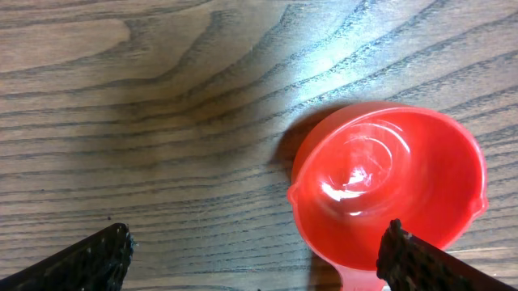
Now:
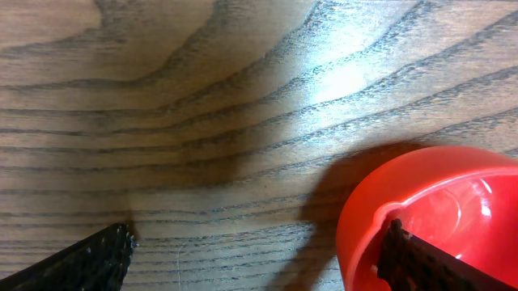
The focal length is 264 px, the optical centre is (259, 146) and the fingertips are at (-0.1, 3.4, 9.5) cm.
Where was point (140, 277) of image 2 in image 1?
[170, 235]
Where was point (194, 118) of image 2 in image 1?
[203, 102]
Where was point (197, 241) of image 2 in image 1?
[212, 201]
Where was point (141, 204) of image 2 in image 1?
[167, 174]
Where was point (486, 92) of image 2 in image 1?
[428, 61]
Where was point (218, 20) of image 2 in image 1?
[215, 26]
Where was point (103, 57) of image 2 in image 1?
[132, 62]
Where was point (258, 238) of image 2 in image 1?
[261, 195]
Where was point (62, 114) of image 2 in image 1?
[105, 108]
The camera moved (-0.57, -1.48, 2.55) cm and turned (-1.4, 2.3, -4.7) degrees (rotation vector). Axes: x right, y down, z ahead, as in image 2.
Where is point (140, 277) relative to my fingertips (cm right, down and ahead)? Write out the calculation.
In image 1: (170, 235)
Lens distortion: small
Without the rotation = (170, 235) rotated by (1.4, -2.3, 4.7) degrees = (152, 221)
Shift in y = 221 - 277 = -56 px
Pixels from centre = 221 - 146 = 75 px
Depth = (focal length * move down - pixels from centre * move ahead) / shift = (264 * (-1.48) - 75 * 2.55) / (-56) = (-390.72 - 191.25) / (-56) = -581.97 / (-56) = 10.4 cm
Right of the camera: about -4.8 cm
Down from the camera: about 5.3 cm
Offset = (right, down, depth) - fingertips = (-4.8, 5.3, 10.4) - (-0.1, 3.4, 9.5) = (-4.7, 1.9, 0.9) cm
If I closed now, would that point be between the fingertips? no
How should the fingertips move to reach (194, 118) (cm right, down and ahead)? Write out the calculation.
In image 1: (203, 102)
Lens distortion: small
Without the rotation = (203, 102) rotated by (1.4, -2.3, 4.7) degrees = (196, 90)
Shift in y = 90 - 118 = -28 px
Pixels from centre = 90 - 146 = -56 px
Depth = (focal length * move down - pixels from centre * move ahead) / shift = (264 * (-1.48) - (-56) * 2.55) / (-28) = (-390.72 - (-142.8)) / (-28) = -247.92 / (-28) = 8.9 cm
Right of the camera = (x - centre x) * depth / focal length = (194 - 259) * 8.9 / 264 = -2.2 cm
Down from the camera = (y - centre y) * depth / focal length = (118 - 146) * 8.9 / 264 = -0.9 cm
Offset = (right, down, depth) - fingertips = (-2.2, -0.9, 8.9) - (-0.1, 3.4, 9.5) = (-2.1, -4.3, -0.6) cm
If I closed now, would that point be between the fingertips? no
